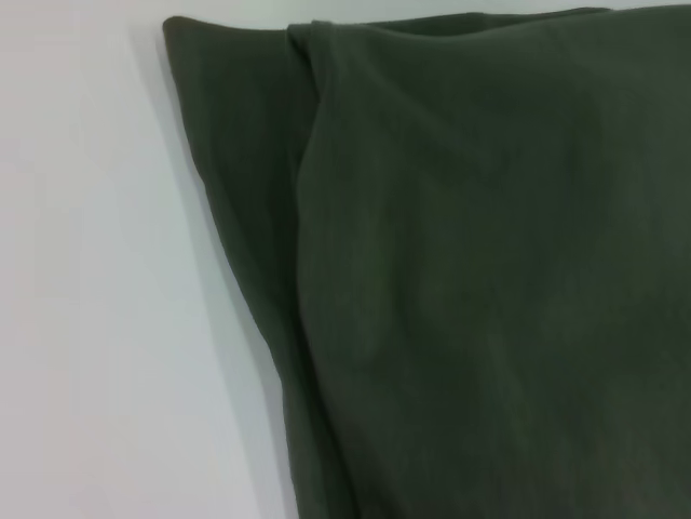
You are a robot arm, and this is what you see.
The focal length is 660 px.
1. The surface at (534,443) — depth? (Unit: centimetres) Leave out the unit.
21.6
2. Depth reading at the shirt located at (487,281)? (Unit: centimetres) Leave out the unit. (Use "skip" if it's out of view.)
23.3
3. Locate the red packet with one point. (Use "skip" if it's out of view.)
skip
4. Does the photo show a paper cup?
no
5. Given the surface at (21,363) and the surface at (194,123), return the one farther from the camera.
surface at (194,123)
